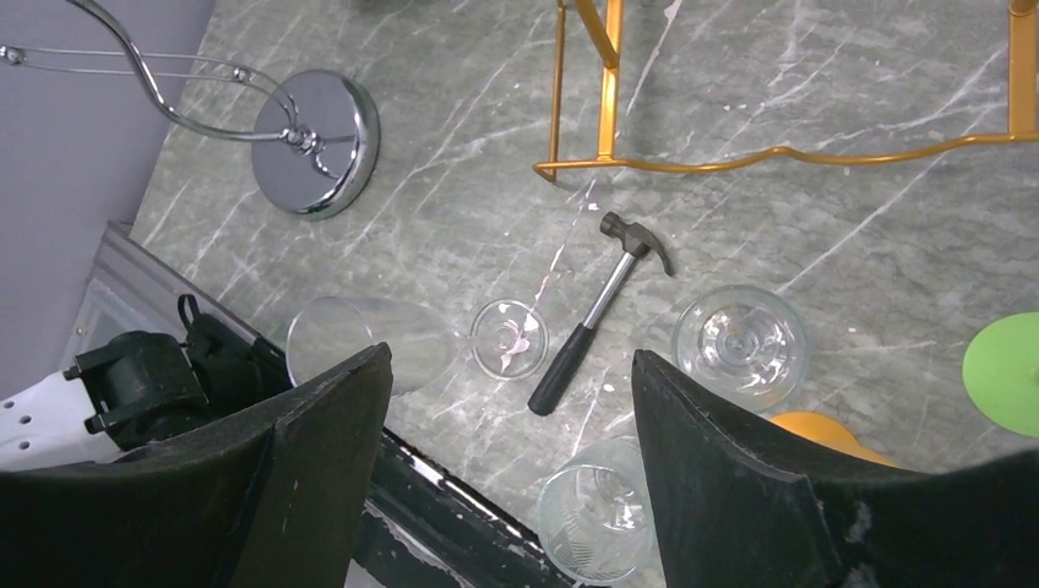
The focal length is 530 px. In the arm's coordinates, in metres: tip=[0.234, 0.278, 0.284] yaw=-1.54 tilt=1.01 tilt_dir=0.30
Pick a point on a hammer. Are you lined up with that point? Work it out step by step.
Hammer: at (632, 233)
Going straight down, the gripper lands at: (666, 345)
Offset right in the image ≈ -0.019 m
Offset up in the image ≈ 0.083 m
Image right, in the arm's axes = (cos(yaw), sin(yaw)) = (cos(-1.54), sin(-1.54)) = (0.031, -1.000)
Image up, in the arm's axes = (-sin(yaw), cos(yaw)) = (1.000, 0.031)
Move = offset right * image right + offset up * image up = -0.019 * (0.031, -1.000) + 0.083 * (1.000, 0.031) = (0.082, 0.022) m
New position = tip + move = (0.234, 0.278) + (0.082, 0.022) = (0.316, 0.300) m
Distance to move = sqrt(0.082^2 + 0.022^2) = 0.085 m
Lined up (within 0.02 m)? 0.085 >= 0.02, so no
